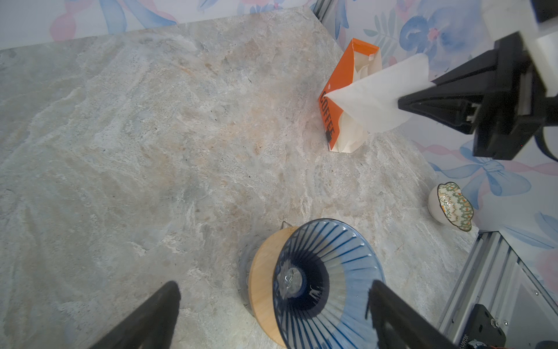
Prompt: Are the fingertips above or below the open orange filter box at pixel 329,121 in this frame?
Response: Below.

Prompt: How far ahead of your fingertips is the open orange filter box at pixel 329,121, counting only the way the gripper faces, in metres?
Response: Around 0.337 metres.

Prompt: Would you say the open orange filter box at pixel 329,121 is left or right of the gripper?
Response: Right.

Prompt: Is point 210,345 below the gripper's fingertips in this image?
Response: Yes.

